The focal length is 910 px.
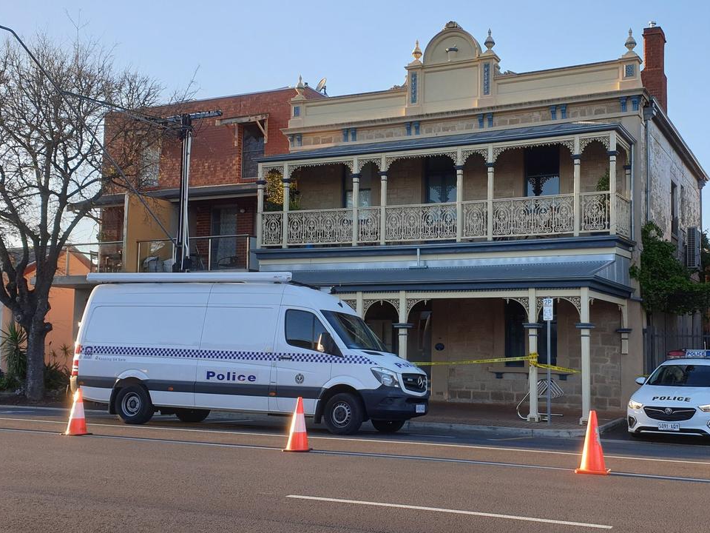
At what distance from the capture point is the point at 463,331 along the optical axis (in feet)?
73.8

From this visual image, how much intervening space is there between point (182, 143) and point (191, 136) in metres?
0.66

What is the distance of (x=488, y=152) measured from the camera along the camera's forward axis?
20.9 metres

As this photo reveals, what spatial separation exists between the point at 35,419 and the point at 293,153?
9661 mm

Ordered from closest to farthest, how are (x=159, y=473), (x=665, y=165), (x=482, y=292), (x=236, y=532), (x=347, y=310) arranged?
(x=236, y=532), (x=159, y=473), (x=347, y=310), (x=482, y=292), (x=665, y=165)

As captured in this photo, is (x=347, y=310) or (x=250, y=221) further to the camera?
(x=250, y=221)

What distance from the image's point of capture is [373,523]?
285 inches

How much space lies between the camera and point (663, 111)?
78.2ft

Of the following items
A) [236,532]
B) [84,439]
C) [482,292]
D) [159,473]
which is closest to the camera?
[236,532]

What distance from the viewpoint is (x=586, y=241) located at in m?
19.9

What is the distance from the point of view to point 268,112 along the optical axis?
89.5ft

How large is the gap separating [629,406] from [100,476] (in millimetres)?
9692

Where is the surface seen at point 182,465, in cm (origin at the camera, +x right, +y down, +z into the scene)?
(-195, 224, 1027)

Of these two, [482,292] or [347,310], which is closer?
[347,310]

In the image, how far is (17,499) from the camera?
8.12 m

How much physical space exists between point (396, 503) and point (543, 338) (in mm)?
14461

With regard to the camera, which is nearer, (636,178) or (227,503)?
(227,503)

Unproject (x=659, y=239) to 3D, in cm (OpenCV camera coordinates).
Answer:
(765, -68, 2278)

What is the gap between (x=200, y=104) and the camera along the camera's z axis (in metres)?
28.6

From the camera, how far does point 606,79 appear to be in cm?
2141

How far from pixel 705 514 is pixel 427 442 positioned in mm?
6241

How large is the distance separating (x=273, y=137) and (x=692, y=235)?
12.5 metres

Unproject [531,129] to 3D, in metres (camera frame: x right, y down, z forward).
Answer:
(4.24, -3.28, 21.78)
